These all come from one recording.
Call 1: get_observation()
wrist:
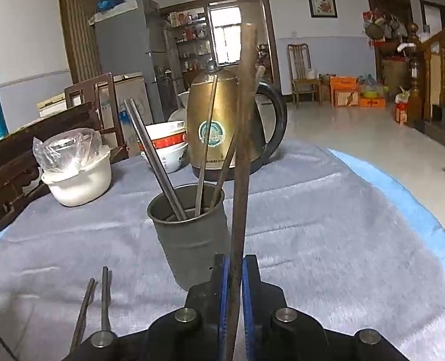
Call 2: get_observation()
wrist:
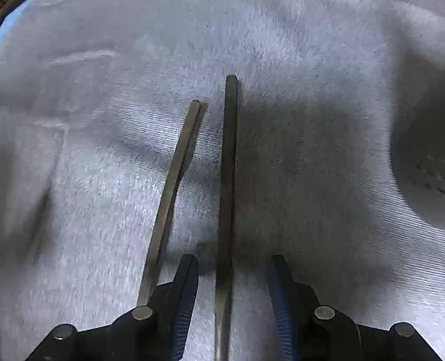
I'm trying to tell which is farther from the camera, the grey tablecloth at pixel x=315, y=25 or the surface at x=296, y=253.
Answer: That would be the grey tablecloth at pixel x=315, y=25.
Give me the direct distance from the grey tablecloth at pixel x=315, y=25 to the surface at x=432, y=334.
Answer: 20.4 centimetres or so.
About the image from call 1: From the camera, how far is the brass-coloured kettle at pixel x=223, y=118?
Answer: Looks like 49.9 centimetres.
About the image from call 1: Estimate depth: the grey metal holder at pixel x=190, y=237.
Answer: That's 25.1 centimetres.
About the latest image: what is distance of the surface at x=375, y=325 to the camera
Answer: Around 10.2 centimetres.
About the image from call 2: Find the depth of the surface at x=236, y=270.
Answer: The surface at x=236, y=270 sits about 12.1 centimetres away.
